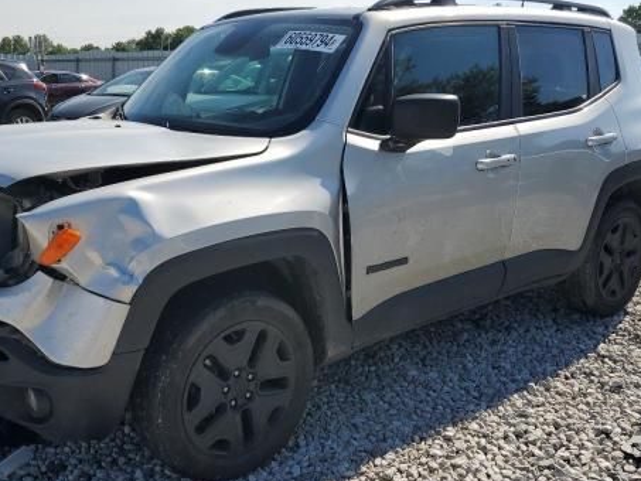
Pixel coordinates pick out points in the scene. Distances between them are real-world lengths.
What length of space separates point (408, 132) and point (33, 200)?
1514 mm

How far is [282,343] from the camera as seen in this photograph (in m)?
2.94

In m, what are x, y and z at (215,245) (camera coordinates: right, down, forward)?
(-0.38, 0.02, 2.59)

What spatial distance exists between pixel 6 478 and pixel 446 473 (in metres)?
1.85

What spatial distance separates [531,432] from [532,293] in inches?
80.5

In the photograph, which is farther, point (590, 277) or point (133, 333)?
point (590, 277)

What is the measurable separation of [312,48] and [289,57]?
4.7 inches

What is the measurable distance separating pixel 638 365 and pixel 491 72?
1.92 meters

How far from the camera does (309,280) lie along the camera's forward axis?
9.73ft

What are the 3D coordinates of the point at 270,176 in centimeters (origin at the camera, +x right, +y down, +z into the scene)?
(-19, -25, 282)

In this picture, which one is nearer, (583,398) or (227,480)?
(227,480)

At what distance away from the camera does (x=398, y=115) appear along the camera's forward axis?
3.02 meters

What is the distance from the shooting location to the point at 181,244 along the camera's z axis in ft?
8.18

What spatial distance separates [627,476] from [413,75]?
2011mm

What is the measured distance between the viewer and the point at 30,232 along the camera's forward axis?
7.67 feet

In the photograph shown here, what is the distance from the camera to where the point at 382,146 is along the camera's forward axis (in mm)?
3170

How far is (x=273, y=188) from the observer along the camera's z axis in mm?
2806

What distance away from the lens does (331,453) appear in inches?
126

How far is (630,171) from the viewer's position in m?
4.58

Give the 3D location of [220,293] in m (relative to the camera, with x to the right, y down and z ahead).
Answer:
(-0.39, 0.20, 2.75)

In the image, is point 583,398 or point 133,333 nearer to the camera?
point 133,333

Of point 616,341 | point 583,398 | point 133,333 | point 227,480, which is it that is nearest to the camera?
point 133,333

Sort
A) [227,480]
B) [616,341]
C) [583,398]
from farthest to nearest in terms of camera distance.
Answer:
[616,341], [583,398], [227,480]
